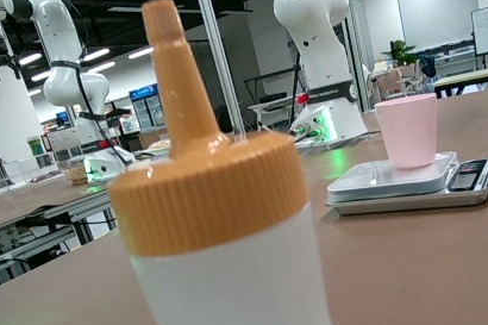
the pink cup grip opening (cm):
6.3
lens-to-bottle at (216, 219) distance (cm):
10.4
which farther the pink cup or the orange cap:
pink cup
